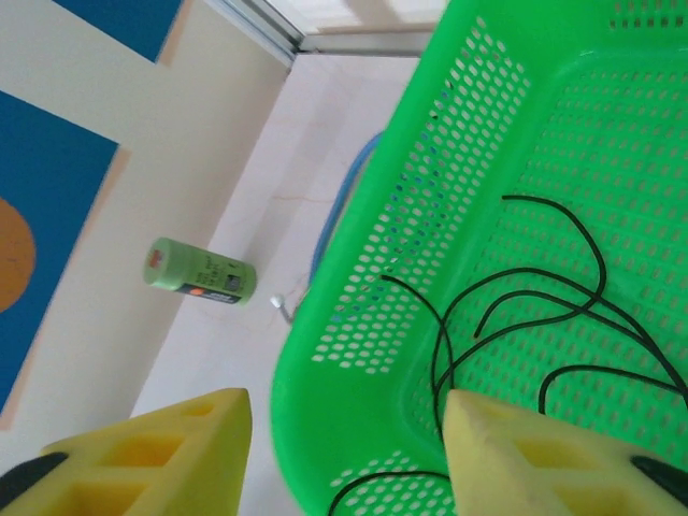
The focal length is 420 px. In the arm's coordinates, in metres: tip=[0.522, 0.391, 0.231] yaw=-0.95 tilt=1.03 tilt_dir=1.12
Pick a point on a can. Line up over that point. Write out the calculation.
Can: pixel (180, 268)
Spot straight below the gripper: (568, 420)
Offset right in the picture ≈ -0.303 m
Offset up in the picture ≈ 0.138 m
Picture right, in the arm's axes = (cos(yaw), sin(yaw)) = (cos(-0.95), sin(-0.95)) = (0.582, -0.813)
Picture up, in the arm's axes = (-sin(yaw), cos(yaw)) = (0.813, 0.582)
Move = offset right · picture right + offset up · picture up = -0.303 · (0.582, -0.813) + 0.138 · (0.813, 0.582) = (-0.064, 0.327) m
New position = tip + move = (0.522, 0.391) + (-0.064, 0.327) = (0.458, 0.718) m
Distance to move = √((-0.064)² + 0.327²) = 0.333 m
Lined up to begin with (within 0.02 m)? 0.333 ≥ 0.02, so no
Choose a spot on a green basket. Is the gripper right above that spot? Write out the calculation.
Green basket: pixel (555, 99)
Spot straight below the gripper: (568, 420)
Offset right in the picture ≈ 0.030 m (as if seen from straight overhead; perspective puts the point's pixel left of the landing spot)
Offset up in the picture ≈ 0.212 m
Picture right, in the arm's axes = (cos(yaw), sin(yaw)) = (cos(-0.95), sin(-0.95)) = (0.582, -0.813)
Picture up, in the arm's axes = (-sin(yaw), cos(yaw)) = (0.813, 0.582)
Move = offset right · picture right + offset up · picture up = 0.030 · (0.582, -0.813) + 0.212 · (0.813, 0.582) = (0.190, 0.099) m
New position = tip + move = (0.522, 0.391) + (0.190, 0.099) = (0.712, 0.490) m
Distance to move = √(0.190² + 0.099²) = 0.214 m
Lined up (within 0.02 m)? 0.214 ≥ 0.02, so no
